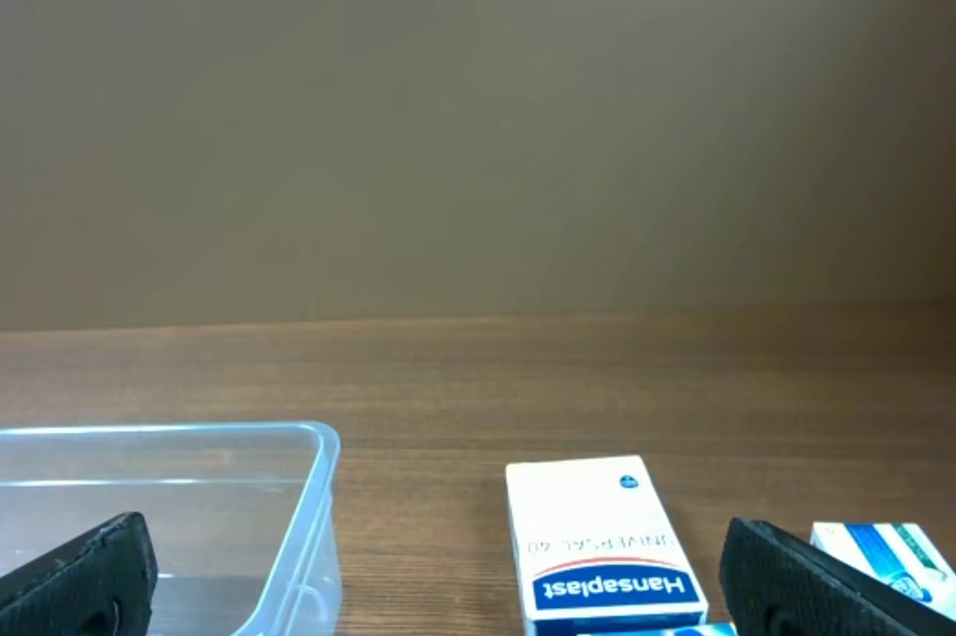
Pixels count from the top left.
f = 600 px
With respect to the fingers, the box @ (x=602, y=567) is located on the right.
In the gripper's frame, the box @ (x=602, y=567) sits relative to its pointing line, up or down, at 5.8 inches down.
Looking down the gripper's axis, the fingertips are behind the box @ (x=602, y=567) by 5.3 inches.
